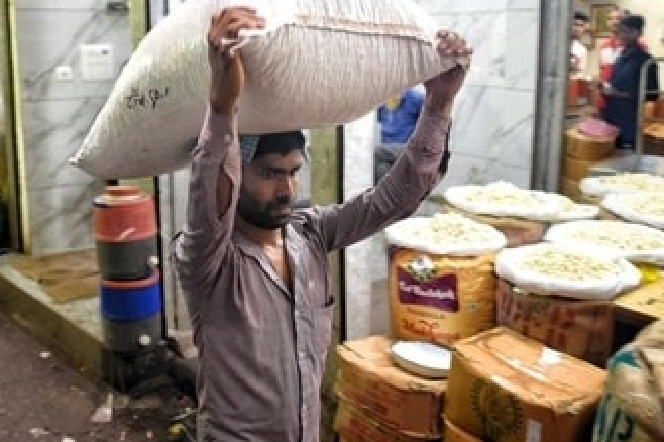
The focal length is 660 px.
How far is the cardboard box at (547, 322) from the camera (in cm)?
217.0
